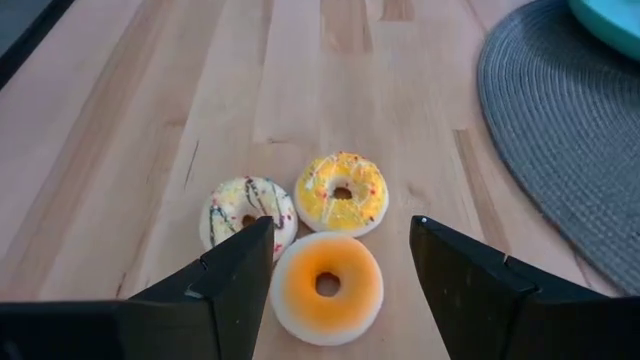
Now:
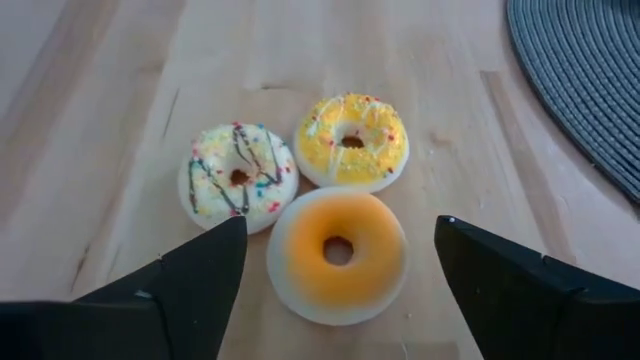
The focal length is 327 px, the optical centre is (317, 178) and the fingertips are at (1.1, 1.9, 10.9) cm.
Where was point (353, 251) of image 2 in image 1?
[339, 285]
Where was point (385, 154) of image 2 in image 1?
[367, 206]
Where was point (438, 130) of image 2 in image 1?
[414, 181]
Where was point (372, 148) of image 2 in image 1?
[357, 201]
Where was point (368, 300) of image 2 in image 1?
[350, 324]
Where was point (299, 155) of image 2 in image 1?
[298, 204]
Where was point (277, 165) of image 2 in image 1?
[280, 213]
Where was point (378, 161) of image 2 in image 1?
[361, 212]
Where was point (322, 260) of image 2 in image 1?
[315, 291]
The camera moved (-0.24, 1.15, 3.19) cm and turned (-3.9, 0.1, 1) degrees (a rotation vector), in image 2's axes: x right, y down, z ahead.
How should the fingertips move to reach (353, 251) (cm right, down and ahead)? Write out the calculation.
Match in image 1: (339, 285)
Lens distortion: small
With the camera's turn undone = (339, 285) rotated by (3.9, -0.1, -1) degrees = (340, 260)
Shift in x = 340 - 353 = -13 px
Pixels from centre = 340 - 317 = 23 px
Depth = (focal length * move right - pixels from centre * move ahead) / shift = (327 * (-0.24) - 23 * 3.19) / (-13) = (-78.48 - 73.37) / (-13) = -151.85 / (-13) = 11.7 cm
Right of the camera = (x - centre x) * depth / focal length = (353 - 317) * 11.7 / 327 = 1.3 cm
Down from the camera = (y - centre y) * depth / focal length = (251 - 178) * 11.7 / 327 = 2.6 cm
From the fingertips = (right, down, depth) - fingertips = (1.3, 2.6, 11.7) - (1.1, 1.9, 10.9) = (0.2, 0.7, 0.8) cm
Between the fingers? maybe
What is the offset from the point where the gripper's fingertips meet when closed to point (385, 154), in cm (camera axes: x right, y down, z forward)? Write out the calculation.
Match in image 1: (367, 206)
Lens distortion: small
With the camera's turn undone = (367, 206) rotated by (3.9, -0.1, -1) degrees = (367, 183)
Shift in y = 183 - 154 = 29 px
Pixels from centre = 183 - 178 = 5 px
Depth = (focal length * move down - pixels from centre * move ahead) / shift = (327 * 1.15 - 5 * 3.19) / 29 = (376.05 - 15.95) / 29 = 360.1 / 29 = 12.4 cm
Right of the camera = (x - centre x) * depth / focal length = (385 - 317) * 12.4 / 327 = 2.6 cm
Down from the camera = (y - centre y) * depth / focal length = (154 - 178) * 12.4 / 327 = -0.9 cm
From the fingertips = (right, down, depth) - fingertips = (2.6, -0.9, 12.4) - (1.1, 1.9, 10.9) = (1.5, -2.8, 1.5) cm
Between the fingers? no
